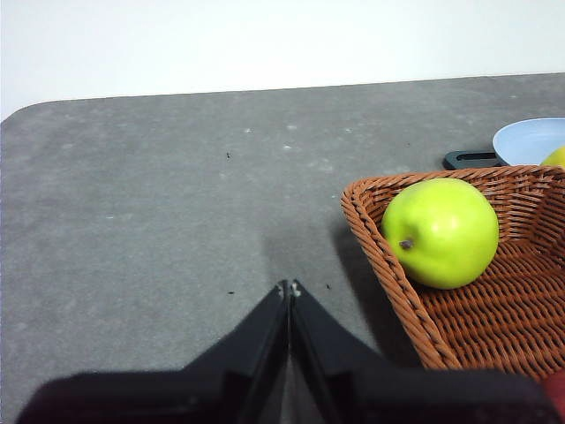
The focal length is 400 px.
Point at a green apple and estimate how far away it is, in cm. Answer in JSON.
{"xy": [441, 231], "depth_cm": 24.0}
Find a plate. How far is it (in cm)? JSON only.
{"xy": [530, 140], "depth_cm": 48.9}
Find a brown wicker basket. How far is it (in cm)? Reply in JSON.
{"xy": [494, 309], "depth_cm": 26.6}
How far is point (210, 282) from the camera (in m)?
0.309
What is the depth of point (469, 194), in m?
0.257
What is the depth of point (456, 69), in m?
0.769
